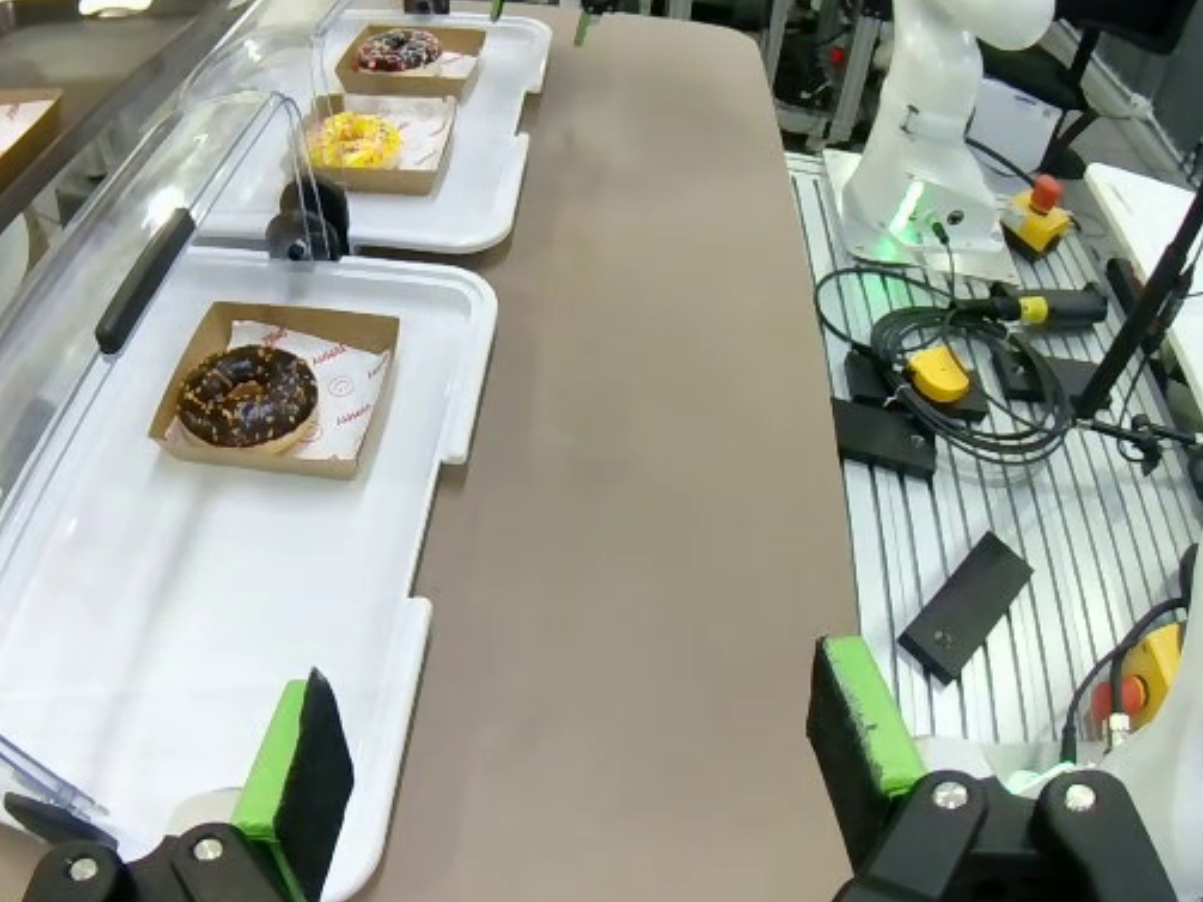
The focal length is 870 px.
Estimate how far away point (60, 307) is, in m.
0.38
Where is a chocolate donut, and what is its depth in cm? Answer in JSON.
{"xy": [252, 395], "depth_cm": 55.2}
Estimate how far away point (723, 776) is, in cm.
42.6
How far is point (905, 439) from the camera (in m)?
0.75
